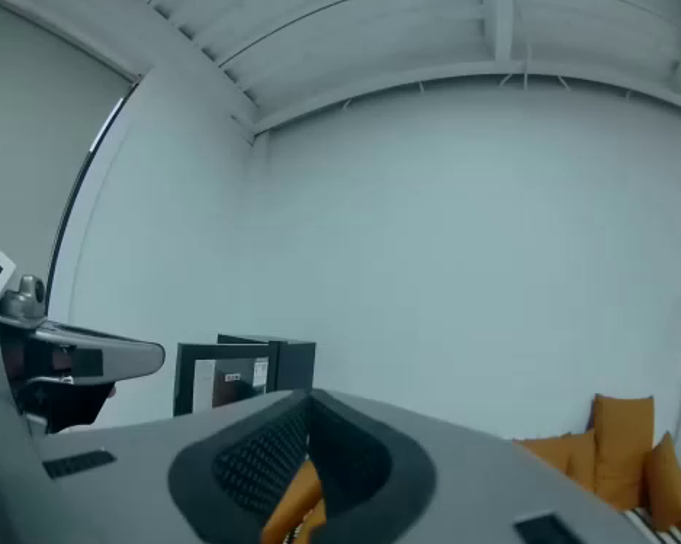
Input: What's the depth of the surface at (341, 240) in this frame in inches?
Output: 48.5 inches.
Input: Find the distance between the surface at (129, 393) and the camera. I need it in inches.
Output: 26.5 inches.
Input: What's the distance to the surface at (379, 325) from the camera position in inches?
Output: 41.6 inches.
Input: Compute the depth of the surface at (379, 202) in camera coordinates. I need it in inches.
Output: 47.7 inches.
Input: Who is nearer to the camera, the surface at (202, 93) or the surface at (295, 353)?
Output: The surface at (295, 353).
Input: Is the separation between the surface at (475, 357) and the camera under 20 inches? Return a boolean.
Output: False
